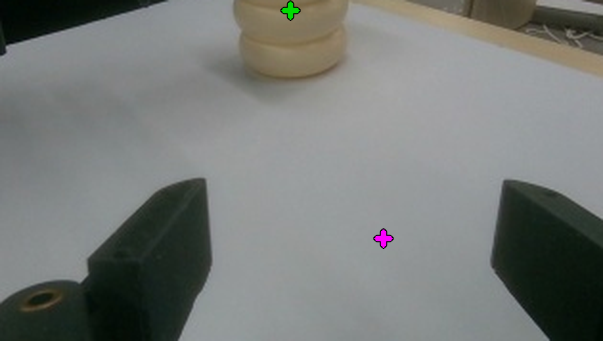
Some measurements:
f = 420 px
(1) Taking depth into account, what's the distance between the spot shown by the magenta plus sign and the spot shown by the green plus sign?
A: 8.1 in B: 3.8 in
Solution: A
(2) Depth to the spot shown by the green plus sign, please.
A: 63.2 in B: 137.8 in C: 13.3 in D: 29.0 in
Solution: C
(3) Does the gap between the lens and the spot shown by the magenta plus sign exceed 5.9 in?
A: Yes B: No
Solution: A
